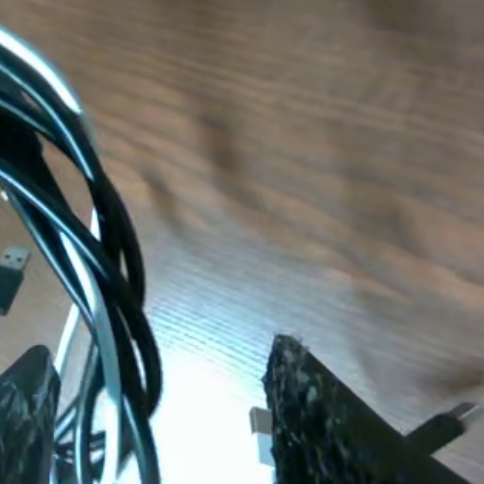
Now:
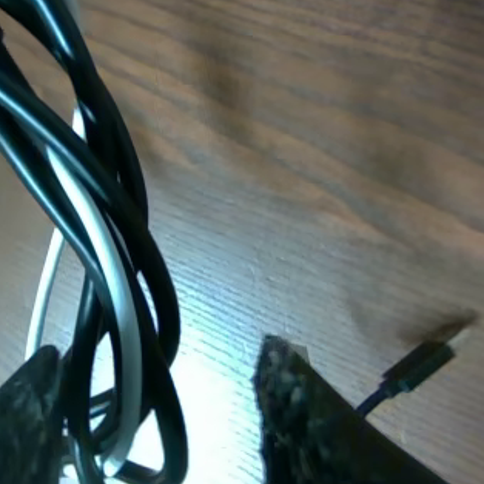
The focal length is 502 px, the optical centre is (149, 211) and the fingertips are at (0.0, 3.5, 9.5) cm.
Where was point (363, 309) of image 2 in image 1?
[370, 356]
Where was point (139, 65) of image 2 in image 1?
[160, 140]
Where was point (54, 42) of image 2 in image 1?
[78, 163]
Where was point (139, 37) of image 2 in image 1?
[159, 115]
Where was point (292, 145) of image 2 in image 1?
[298, 208]
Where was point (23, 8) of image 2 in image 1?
[56, 136]
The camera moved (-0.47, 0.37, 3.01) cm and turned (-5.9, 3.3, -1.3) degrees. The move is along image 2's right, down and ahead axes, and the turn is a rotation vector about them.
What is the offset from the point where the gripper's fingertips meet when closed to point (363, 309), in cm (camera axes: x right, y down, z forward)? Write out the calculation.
Match in image 1: (370, 356)
Lens distortion: small
With the camera's turn undone = (370, 356) rotated by (5.9, -3.3, 1.3) degrees = (329, 303)
Disparity in x = 329 − 363 = -34 px
Pixels from centre = 329 − 149 = 180 px
Depth = (focal length × move right − pixels from centre × move ahead) ÷ disparity = (502 × (-0.47) − 180 × 3.01) ÷ (-34) = (-235.94 − 541.8) ÷ (-34) = -777.74 ÷ (-34) = 22.9 cm
Right of the camera = (x − centre x) × depth ÷ focal length = (363 − 149) × 22.9 ÷ 502 = 9.8 cm
Down from the camera = (y − centre y) × depth ÷ focal length = (309 − 211) × 22.9 ÷ 502 = 4.5 cm
From the fingertips = (right, down, depth) − fingertips = (9.8, 4.5, 22.9) − (0.0, 3.5, 9.5) = (9.8, 1.0, 13.4) cm
Between the fingers? no
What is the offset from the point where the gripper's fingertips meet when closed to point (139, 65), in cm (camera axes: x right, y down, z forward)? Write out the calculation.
Match in image 1: (160, 140)
Lens distortion: small
With the camera's turn undone = (160, 140) rotated by (5.9, -3.3, 1.3) degrees = (133, 86)
Disparity in y = 86 − 65 = 21 px
Pixels from centre = 86 − 211 = -125 px
Depth = (focal length × move down − pixels from centre × move ahead) ÷ disparity = (502 × 0.37 − (-125) × 3.01) ÷ 21 = (185.74 − (-376.25)) ÷ 21 = 561.99 ÷ 21 = 26.8 cm
Right of the camera = (x − centre x) × depth ÷ focal length = (139 − 149) × 26.8 ÷ 502 = -0.5 cm
Down from the camera = (y − centre y) × depth ÷ focal length = (65 − 211) × 26.8 ÷ 502 = -7.8 cm
From the fingertips = (right, down, depth) − fingertips = (-0.5, -7.8, 26.8) − (0.0, 3.5, 9.5) = (-0.5, -11.3, 17.3) cm
Between the fingers? no
